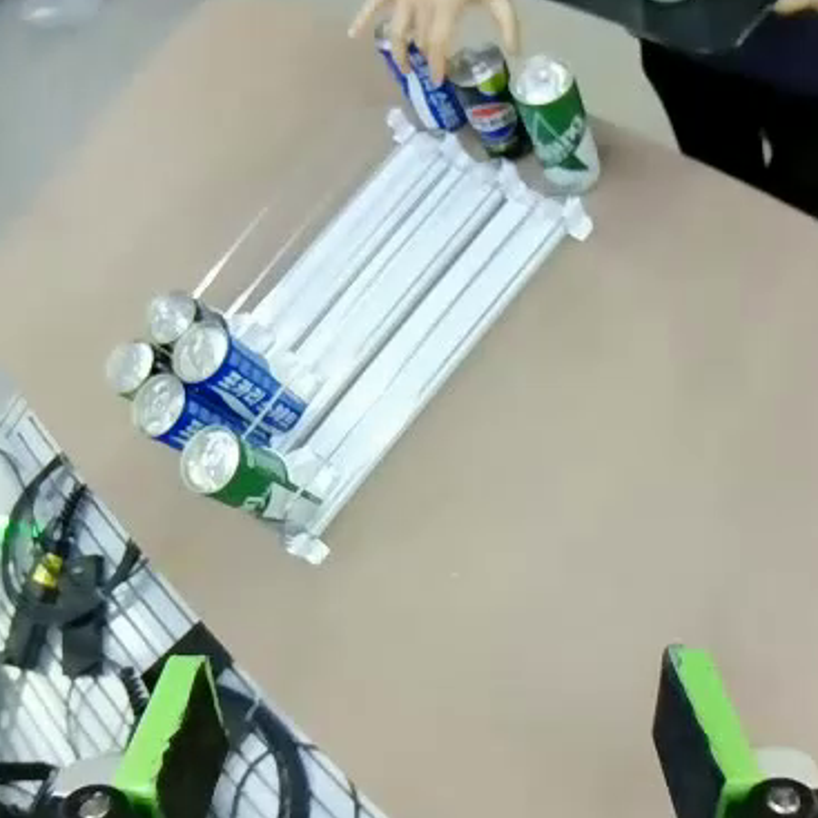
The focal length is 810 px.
the green can at (228, 471) width (real) (inches): 1.8
dist the green can at (228, 471) to the can rack at (417, 261) (inches): 11.0
the green can at (228, 471) len (inches): 3.6
